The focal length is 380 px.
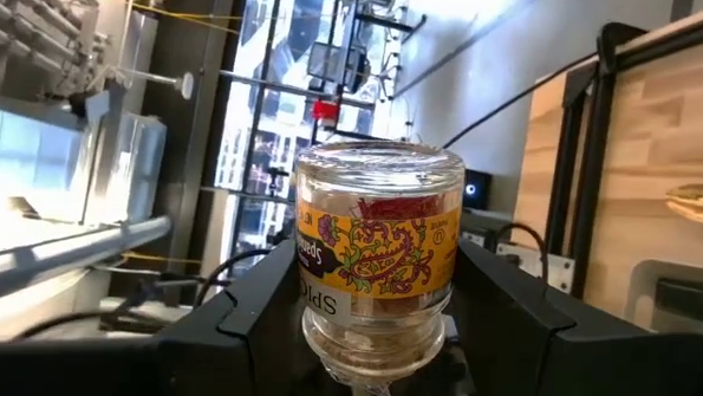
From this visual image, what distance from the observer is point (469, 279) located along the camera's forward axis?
8.7cm

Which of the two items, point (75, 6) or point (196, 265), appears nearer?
point (75, 6)

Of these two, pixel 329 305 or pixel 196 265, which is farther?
pixel 196 265

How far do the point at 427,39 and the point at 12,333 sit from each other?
4.294 meters

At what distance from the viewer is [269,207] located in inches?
182.06

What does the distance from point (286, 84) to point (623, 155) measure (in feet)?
14.418

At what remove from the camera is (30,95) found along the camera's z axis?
248.1 centimetres

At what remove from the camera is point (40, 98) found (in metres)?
2.587

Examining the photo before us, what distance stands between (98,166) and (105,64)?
0.907 m

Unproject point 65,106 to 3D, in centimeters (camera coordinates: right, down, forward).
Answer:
(-197.2, -62.6, 258.1)

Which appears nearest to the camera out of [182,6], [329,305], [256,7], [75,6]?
[329,305]

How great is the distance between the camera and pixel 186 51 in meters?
4.080

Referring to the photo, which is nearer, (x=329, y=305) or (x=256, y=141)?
(x=329, y=305)

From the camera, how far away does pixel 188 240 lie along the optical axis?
4402 mm

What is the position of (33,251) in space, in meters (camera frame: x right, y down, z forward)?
(-1.513, 0.254, 1.783)

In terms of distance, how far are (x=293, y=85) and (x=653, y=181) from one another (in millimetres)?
4435

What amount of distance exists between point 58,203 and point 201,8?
8.216 feet

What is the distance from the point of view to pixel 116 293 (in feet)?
13.467

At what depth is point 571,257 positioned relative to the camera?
1.863 ft

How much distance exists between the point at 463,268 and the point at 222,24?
15.659 feet

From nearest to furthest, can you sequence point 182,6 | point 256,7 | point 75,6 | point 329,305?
point 329,305
point 75,6
point 182,6
point 256,7

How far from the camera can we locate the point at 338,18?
4577 mm

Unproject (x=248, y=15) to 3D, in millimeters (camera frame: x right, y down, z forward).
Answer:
(-1207, -2133, 4451)
